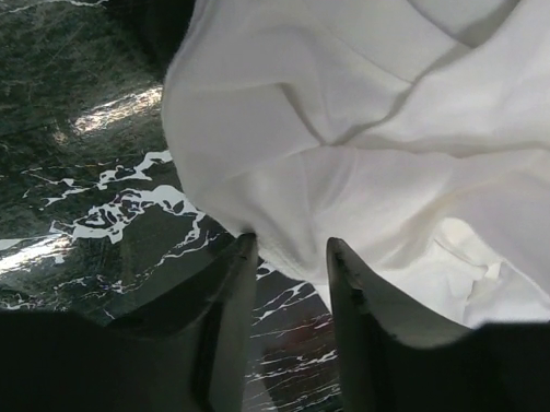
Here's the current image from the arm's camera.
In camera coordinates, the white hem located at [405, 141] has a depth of 171 mm.
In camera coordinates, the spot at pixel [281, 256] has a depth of 170 mm.
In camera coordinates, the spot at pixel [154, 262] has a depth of 207 mm.
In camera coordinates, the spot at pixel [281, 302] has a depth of 283 mm.
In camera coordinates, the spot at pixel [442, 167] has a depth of 184 mm.
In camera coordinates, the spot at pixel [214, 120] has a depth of 132 mm.
